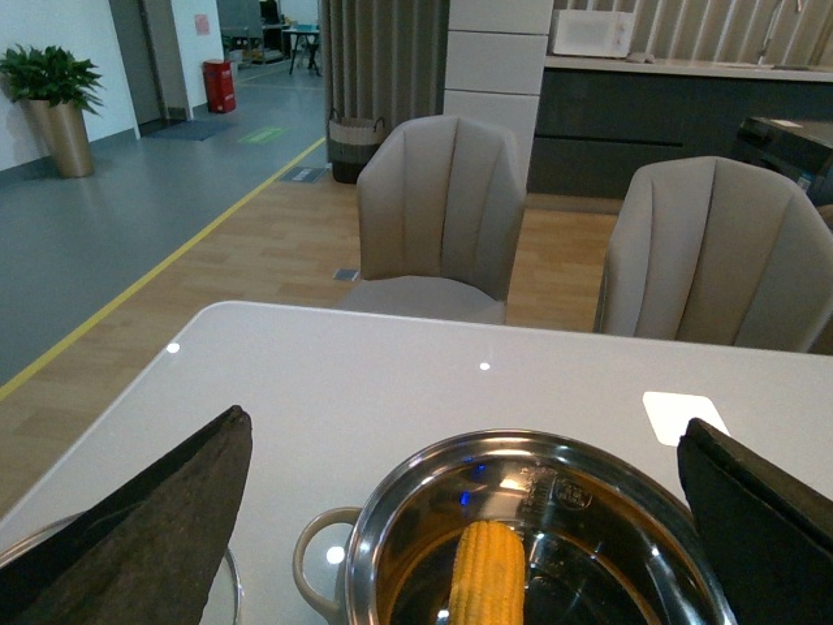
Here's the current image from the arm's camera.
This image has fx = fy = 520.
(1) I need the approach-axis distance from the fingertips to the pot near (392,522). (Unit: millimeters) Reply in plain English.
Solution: Roughly 156 mm ahead of the tips.
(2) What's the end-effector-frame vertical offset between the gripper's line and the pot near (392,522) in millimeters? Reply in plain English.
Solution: 223 mm down in the tool frame.
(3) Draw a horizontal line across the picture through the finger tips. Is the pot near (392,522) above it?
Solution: No.
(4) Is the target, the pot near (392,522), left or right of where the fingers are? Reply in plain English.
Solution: I'm going with left.
